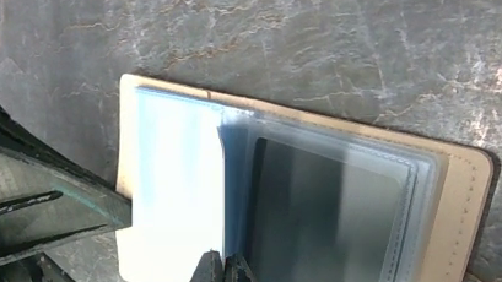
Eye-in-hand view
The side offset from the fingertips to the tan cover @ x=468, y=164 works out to 6.2cm right.
